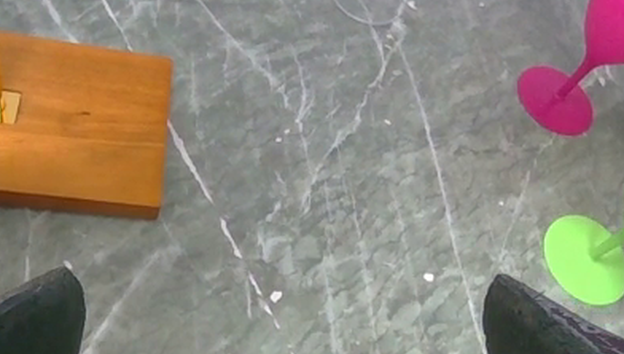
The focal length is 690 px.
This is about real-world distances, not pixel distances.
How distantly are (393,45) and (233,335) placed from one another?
0.295 m

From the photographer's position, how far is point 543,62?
0.635 meters

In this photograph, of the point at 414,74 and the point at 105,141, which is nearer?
the point at 105,141

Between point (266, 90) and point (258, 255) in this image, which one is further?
point (266, 90)

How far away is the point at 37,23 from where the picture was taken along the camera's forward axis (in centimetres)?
49.4

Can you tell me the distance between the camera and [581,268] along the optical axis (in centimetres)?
52.1

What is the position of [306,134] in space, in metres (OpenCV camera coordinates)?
(-0.004, -0.031, 0.512)

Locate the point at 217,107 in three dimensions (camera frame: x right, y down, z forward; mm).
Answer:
(-69, -50, 501)

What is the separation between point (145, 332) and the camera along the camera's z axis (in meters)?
0.402

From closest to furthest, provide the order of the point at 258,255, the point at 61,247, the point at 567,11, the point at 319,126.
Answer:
the point at 61,247 → the point at 258,255 → the point at 319,126 → the point at 567,11

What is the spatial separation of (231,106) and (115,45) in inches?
3.76

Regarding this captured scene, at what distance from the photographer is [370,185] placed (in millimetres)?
506

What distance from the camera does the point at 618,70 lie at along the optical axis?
0.662 metres

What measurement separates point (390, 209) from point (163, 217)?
0.535 feet

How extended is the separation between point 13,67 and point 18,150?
0.064 meters

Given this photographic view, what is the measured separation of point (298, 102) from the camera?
1.724ft

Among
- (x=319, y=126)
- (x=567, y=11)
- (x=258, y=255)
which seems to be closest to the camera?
(x=258, y=255)

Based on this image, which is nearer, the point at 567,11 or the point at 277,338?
the point at 277,338

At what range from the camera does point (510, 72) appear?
615 mm

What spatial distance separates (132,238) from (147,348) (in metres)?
0.072

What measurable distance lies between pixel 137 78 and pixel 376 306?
8.76 inches

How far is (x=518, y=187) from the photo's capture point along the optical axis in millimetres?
546

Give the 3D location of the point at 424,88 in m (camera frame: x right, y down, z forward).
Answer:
(0.093, -0.073, 0.573)
